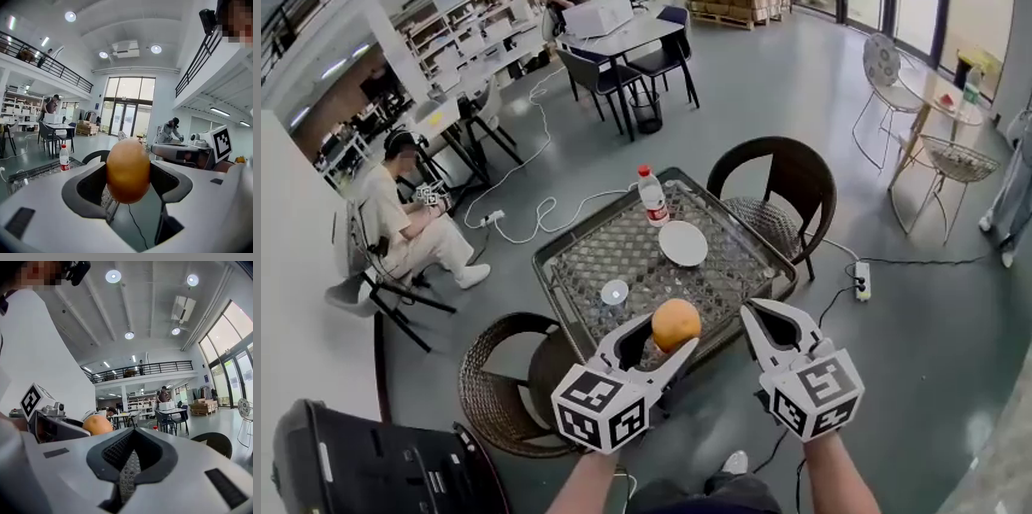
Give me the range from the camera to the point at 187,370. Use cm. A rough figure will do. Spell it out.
Three hundred ninety-five centimetres
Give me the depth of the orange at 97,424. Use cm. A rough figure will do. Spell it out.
Fourteen centimetres
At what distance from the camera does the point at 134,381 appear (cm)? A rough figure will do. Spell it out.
Four hundred forty-one centimetres
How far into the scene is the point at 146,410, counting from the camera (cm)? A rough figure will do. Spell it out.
Four hundred twenty centimetres
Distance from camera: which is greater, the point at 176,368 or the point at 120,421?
The point at 176,368
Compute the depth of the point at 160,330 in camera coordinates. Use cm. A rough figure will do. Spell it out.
Three hundred eighty-eight centimetres
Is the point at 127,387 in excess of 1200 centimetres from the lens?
No
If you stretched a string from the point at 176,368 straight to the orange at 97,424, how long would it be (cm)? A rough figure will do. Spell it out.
Five hundred thirty-six centimetres
